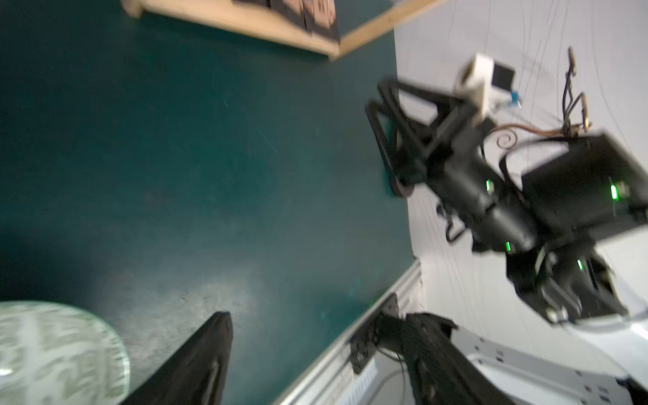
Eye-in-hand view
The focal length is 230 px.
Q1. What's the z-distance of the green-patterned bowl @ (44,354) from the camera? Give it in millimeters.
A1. Its depth is about 148 mm.

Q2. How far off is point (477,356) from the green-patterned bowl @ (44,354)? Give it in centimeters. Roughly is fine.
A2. Roughly 51 cm in a straight line.

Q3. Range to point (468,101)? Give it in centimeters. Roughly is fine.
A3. The depth is 21 cm.

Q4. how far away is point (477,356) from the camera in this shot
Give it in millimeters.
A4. Close to 390 mm.

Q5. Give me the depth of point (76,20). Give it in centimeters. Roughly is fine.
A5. Looks like 16 cm.

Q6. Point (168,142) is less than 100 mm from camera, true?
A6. no

